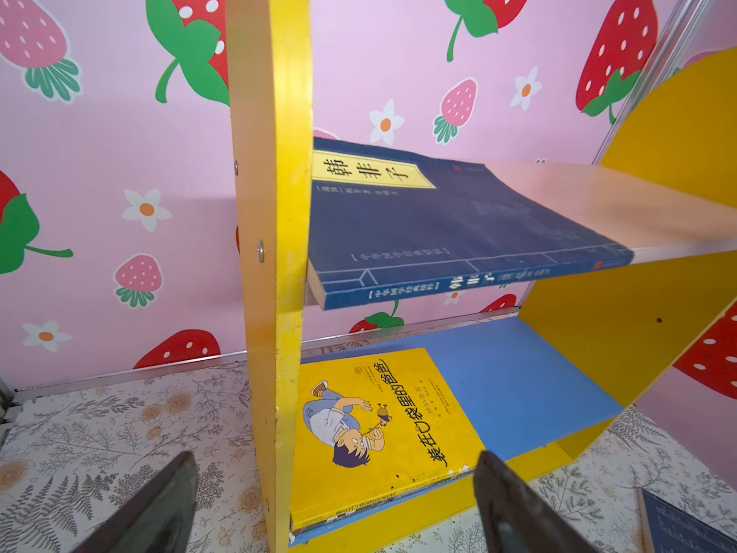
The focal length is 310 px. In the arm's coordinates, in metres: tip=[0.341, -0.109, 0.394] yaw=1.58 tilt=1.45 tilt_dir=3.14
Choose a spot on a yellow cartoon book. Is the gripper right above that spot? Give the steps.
Yellow cartoon book: at (368, 431)
Going straight down, the gripper lands: below the image
Error right in the image ≈ 0.051 m
Error up in the image ≈ 0.144 m
Image right, in the arm's axes = (cos(yaw), sin(yaw)) = (cos(1.58), sin(1.58)) = (-0.009, 1.000)
Image up, in the arm's axes = (-sin(yaw), cos(yaw)) = (-1.000, -0.009)
Move = error right × image right + error up × image up = 0.051 × (-0.009, 1.000) + 0.144 × (-1.000, -0.009) = (-0.144, 0.050) m
New position = tip + move = (0.341, -0.109) + (-0.144, 0.050) = (0.197, -0.059) m
Distance to move = √((-0.144)² + 0.050²) = 0.152 m
Lined up (within 0.02 m)? 0.152 ≥ 0.02, so no
